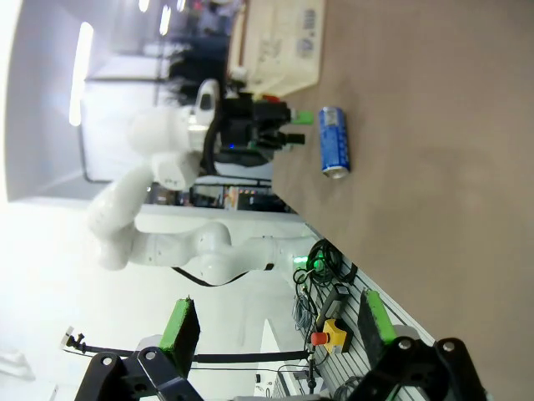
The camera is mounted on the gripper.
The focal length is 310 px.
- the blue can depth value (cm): 55.7
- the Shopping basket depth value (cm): 68.6
